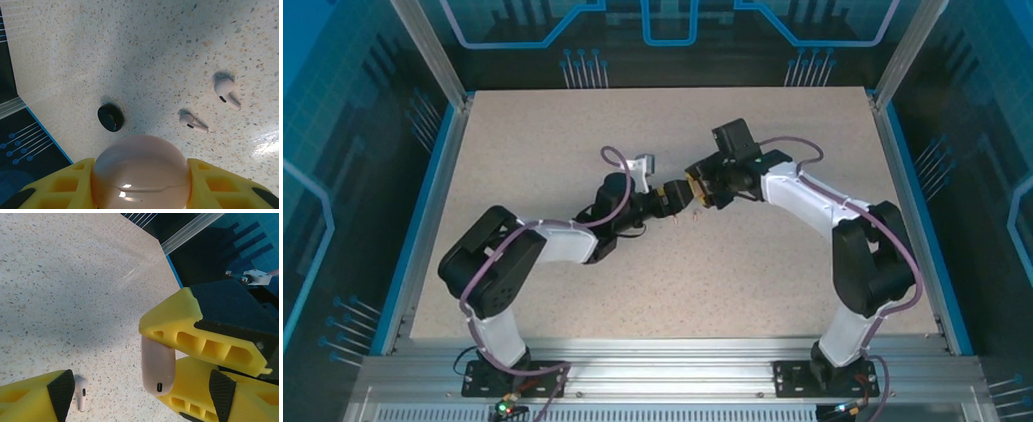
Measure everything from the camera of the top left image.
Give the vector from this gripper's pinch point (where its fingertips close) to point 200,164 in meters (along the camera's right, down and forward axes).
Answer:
(0.028, -0.007, -0.011)

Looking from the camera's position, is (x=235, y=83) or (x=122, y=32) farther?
(x=122, y=32)

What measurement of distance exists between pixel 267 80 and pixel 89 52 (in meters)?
0.220

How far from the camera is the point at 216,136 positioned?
0.609ft

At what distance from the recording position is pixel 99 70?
258mm

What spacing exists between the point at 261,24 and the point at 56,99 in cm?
42.9

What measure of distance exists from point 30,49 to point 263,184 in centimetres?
47.3

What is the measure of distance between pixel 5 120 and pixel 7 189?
251 millimetres

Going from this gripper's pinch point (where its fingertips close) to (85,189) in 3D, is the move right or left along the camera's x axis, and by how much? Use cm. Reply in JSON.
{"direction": "left", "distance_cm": 2.2}

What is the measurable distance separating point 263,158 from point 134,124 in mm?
167

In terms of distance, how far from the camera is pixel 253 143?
0.163 m

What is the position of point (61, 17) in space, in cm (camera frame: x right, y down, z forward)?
(-11.8, -13.3, 25.3)

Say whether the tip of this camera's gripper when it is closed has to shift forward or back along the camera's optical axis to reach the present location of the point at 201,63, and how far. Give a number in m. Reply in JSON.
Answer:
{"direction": "forward", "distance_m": 0.064}

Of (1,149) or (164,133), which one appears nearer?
(164,133)

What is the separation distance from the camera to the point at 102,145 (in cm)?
38.6

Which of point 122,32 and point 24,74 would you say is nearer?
point 122,32

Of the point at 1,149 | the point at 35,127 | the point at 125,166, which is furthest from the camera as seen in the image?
the point at 35,127

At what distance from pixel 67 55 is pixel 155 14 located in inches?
7.57

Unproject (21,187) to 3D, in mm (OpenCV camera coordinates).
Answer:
(-411, 281, 583)

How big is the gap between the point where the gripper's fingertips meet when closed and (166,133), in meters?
0.144

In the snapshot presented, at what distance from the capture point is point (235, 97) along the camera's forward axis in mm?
152

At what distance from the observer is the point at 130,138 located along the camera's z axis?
0.079 meters

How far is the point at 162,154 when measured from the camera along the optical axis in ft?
0.236

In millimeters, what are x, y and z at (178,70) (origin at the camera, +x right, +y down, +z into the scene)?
(39, -37, 176)

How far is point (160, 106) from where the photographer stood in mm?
215

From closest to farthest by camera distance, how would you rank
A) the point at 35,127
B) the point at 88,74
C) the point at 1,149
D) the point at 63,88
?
the point at 88,74, the point at 63,88, the point at 1,149, the point at 35,127

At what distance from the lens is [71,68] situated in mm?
306
